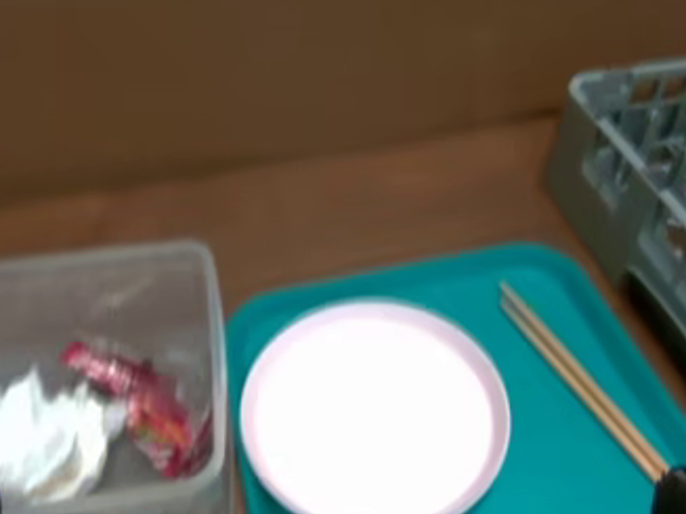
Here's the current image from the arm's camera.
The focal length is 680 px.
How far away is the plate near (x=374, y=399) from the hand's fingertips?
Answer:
~410 millimeters
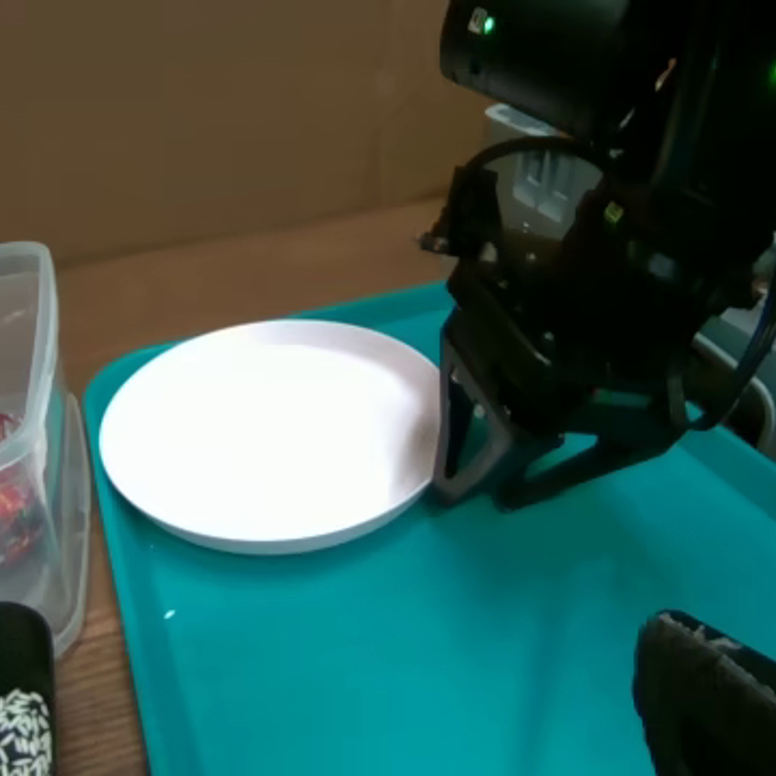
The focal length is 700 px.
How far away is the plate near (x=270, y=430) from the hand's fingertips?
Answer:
~289 millimeters
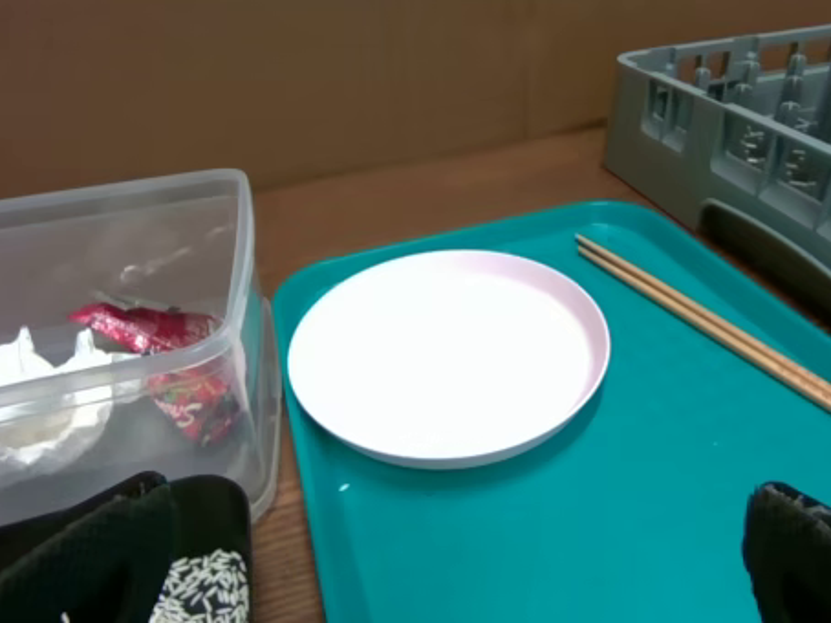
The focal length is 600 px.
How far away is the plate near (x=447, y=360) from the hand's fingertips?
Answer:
~265 millimeters
